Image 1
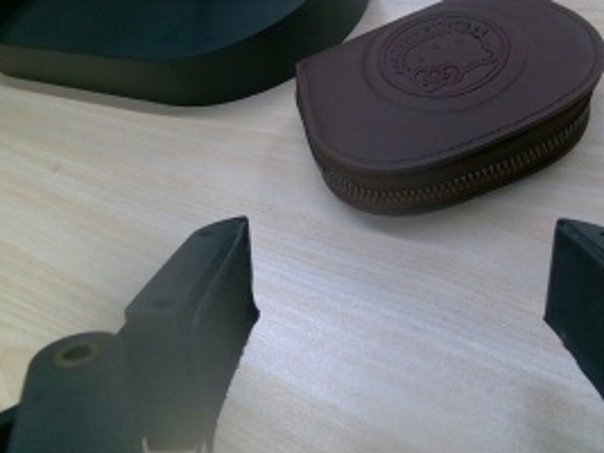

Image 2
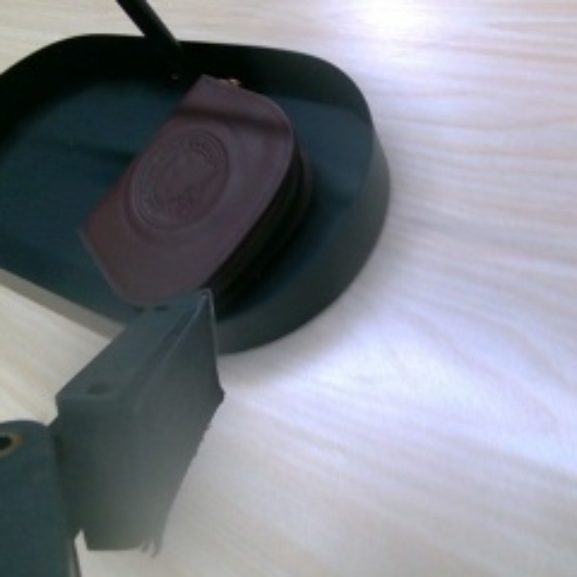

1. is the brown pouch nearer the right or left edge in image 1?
right
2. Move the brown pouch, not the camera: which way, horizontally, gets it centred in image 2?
right
